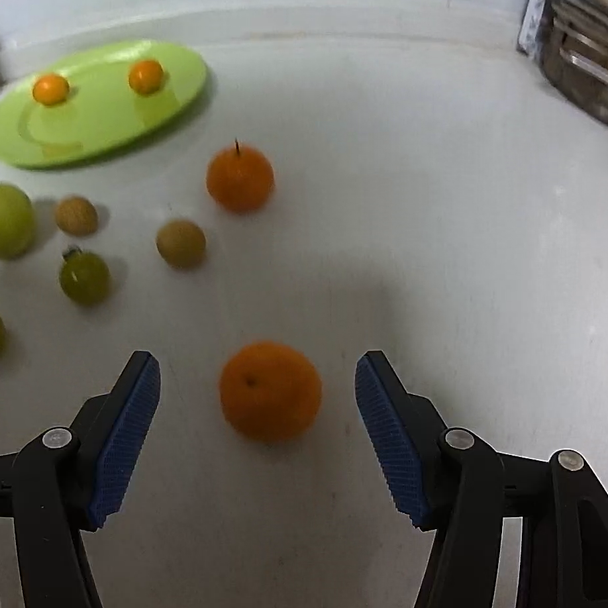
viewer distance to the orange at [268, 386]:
0.149 m
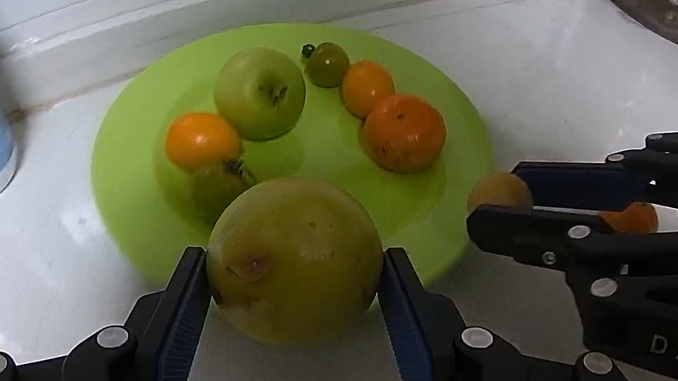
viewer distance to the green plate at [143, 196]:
0.200 m
